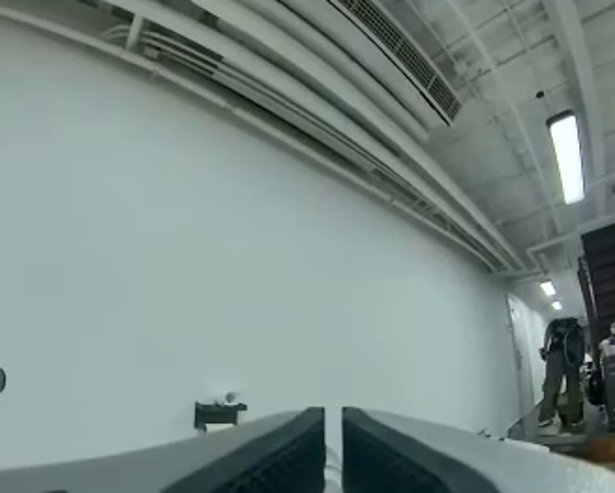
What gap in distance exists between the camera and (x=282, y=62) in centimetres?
129.5

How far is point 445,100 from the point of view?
1516mm

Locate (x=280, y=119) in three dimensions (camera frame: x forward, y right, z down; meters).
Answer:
(1.738, -0.176, -0.811)

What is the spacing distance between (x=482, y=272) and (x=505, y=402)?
1.73 m

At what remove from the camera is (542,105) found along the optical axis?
160.5 centimetres

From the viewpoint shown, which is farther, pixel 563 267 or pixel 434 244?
pixel 563 267

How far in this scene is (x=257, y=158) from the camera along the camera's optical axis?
1.55 meters

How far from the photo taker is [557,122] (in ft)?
4.37

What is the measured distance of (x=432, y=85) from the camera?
1435 millimetres

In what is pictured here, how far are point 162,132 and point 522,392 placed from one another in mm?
5210

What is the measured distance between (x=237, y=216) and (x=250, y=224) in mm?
74

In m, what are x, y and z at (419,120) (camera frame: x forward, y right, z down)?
(1.656, 0.693, -0.807)

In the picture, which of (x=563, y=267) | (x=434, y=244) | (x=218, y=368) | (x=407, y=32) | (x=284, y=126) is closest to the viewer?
(x=218, y=368)

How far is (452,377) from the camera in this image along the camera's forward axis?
6.761 feet

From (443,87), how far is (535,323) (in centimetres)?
467.7

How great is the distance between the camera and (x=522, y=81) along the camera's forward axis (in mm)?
1487

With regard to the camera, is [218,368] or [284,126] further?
[284,126]

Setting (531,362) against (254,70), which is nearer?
(254,70)

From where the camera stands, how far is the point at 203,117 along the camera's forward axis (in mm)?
1417

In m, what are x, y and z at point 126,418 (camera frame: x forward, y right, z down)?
(0.748, -0.606, 0.551)

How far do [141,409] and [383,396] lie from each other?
1.28m

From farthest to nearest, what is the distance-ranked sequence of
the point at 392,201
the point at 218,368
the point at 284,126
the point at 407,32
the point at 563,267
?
the point at 563,267
the point at 392,201
the point at 284,126
the point at 407,32
the point at 218,368

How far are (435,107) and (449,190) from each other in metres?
0.73
